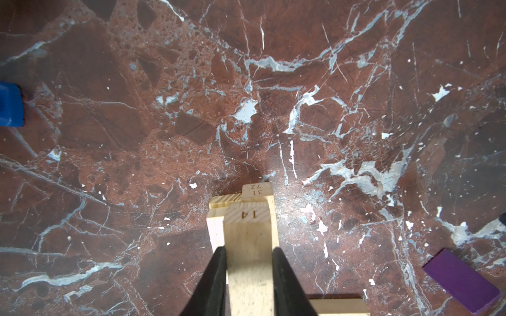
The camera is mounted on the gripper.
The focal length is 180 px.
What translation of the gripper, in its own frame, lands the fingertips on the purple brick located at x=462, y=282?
Right 19.5cm, down 8.1cm, forward 3.4cm
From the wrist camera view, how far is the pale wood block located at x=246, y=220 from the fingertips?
3.0cm
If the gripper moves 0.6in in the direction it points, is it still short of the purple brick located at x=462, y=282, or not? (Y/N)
Y
